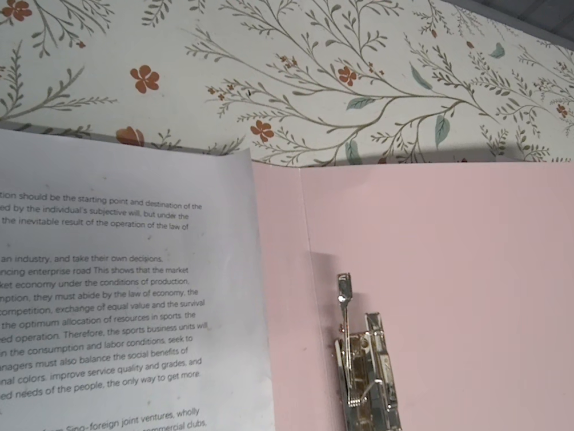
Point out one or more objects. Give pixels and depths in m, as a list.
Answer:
- raised silver metal clip (369, 382): 0.210 m

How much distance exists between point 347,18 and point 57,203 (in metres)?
0.25

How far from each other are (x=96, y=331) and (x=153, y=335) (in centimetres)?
2.6

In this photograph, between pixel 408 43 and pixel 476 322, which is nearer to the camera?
pixel 476 322

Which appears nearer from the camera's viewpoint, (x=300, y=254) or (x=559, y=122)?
(x=300, y=254)

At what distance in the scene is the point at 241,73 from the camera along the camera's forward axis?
265mm

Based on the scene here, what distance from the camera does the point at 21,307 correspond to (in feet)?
0.56

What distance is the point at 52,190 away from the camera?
0.19m

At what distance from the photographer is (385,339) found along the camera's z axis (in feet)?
0.77

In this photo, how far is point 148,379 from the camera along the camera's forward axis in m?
0.18

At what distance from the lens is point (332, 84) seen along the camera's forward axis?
0.29m

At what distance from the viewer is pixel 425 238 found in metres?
0.27

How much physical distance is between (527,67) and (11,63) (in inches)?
17.35

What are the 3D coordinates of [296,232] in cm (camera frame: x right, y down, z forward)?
(0.6, 1.1, 23.7)

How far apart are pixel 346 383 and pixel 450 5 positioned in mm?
348

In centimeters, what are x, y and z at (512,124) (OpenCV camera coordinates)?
(21.0, -7.7, 36.6)

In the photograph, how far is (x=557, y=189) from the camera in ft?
0.98

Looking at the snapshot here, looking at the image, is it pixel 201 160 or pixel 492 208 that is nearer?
pixel 201 160
